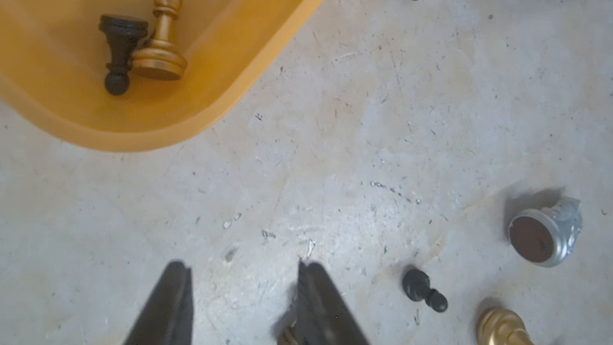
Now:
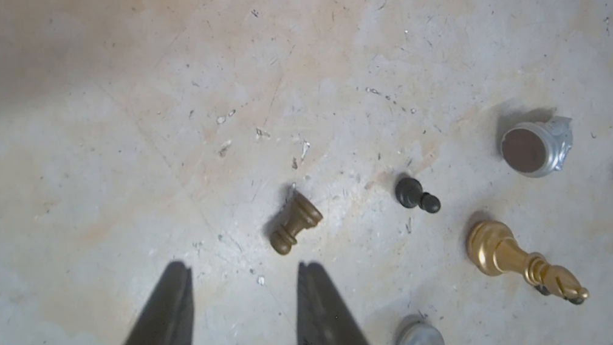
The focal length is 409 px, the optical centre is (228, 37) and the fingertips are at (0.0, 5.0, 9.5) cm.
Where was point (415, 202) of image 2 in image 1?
[422, 296]
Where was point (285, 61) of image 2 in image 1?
[289, 162]
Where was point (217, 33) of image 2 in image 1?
[222, 139]
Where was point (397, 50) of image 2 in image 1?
[400, 142]
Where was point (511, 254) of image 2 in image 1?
out of view
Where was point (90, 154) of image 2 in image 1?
[100, 268]
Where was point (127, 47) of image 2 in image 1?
[135, 160]
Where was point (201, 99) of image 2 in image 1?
[207, 205]
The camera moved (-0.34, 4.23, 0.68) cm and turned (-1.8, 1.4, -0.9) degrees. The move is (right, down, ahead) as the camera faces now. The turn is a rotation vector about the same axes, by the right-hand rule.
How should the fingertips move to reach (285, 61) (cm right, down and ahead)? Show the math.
Match in image 1: (289, 162)
Lens distortion: small, but non-square pixels can throw off triangulation
Depth ~ 20.6 cm
Right of the camera = (x - centre x) * depth / focal length = (285 - 228) * 20.6 / 409 = 2.9 cm
Down from the camera = (y - centre y) * depth / focal length = (61 - 37) * 20.6 / 409 = 1.2 cm
Offset = (right, down, depth) - fingertips = (2.9, 1.2, 20.6) - (0.0, 5.0, 9.5) = (2.9, -3.8, 11.1) cm
Is that point where the fingertips would close? no
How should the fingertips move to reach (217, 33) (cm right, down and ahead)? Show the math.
Match in image 1: (222, 139)
Lens distortion: small, but non-square pixels can throw off triangulation
Depth ~ 19.6 cm
Right of the camera = (x - centre x) * depth / focal length = (217 - 228) * 19.6 / 409 = -0.5 cm
Down from the camera = (y - centre y) * depth / focal length = (33 - 37) * 19.6 / 409 = -0.2 cm
Offset = (right, down, depth) - fingertips = (-0.5, -0.2, 19.6) - (0.0, 5.0, 9.5) = (-0.5, -5.2, 10.1) cm
Is that point where the fingertips would close? no
